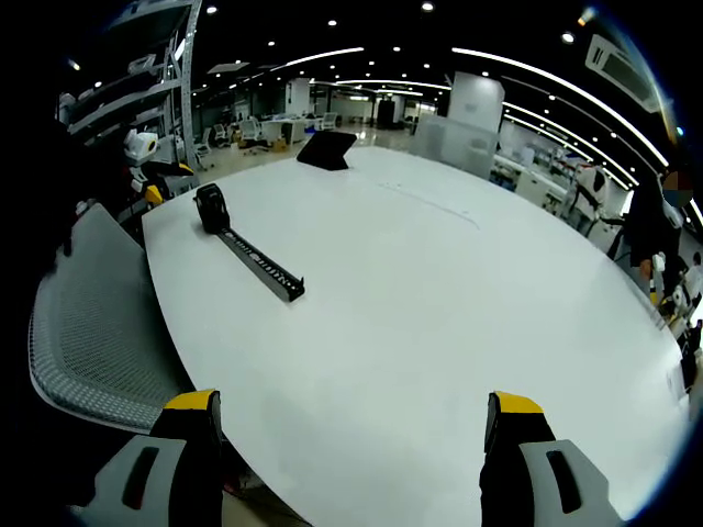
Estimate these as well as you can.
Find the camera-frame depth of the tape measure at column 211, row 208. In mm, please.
About 350 millimetres.

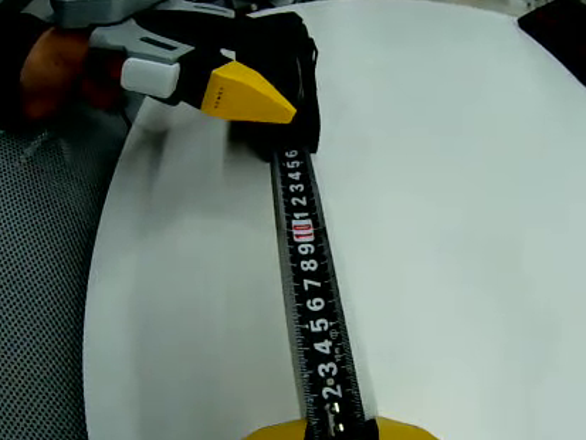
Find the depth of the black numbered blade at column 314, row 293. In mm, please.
About 127 millimetres.

